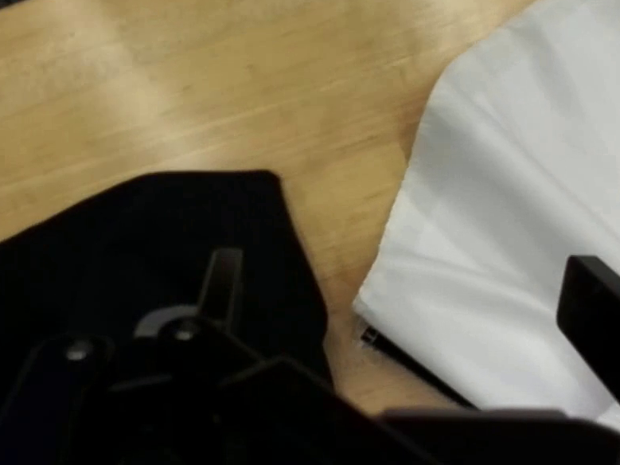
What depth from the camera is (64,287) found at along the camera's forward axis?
279 mm

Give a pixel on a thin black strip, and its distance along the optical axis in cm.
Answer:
(416,369), 28.8 cm

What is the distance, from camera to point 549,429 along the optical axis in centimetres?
9.3

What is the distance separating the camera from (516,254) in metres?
0.280

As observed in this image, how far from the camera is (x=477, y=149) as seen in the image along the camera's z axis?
27.4 centimetres

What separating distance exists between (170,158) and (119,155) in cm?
2.6

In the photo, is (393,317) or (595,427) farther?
(393,317)

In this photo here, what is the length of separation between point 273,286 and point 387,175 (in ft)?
0.254

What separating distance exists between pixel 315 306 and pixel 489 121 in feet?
0.388

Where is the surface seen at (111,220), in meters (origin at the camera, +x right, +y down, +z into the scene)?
(-0.096, -0.006, 0.280)

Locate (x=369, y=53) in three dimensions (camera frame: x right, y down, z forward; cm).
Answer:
(2.9, -8.6, 27.9)

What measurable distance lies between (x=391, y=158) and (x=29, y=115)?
0.182 metres

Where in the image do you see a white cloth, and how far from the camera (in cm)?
(528, 189), 27.5 cm

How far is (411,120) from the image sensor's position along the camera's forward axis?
281 mm

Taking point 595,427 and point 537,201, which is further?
point 537,201

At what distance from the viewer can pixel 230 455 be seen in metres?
0.096

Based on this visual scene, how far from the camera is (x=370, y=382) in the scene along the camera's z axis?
29.2 cm

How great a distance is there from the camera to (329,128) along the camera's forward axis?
0.283 metres

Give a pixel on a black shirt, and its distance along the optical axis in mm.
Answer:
(187,236), 274 mm
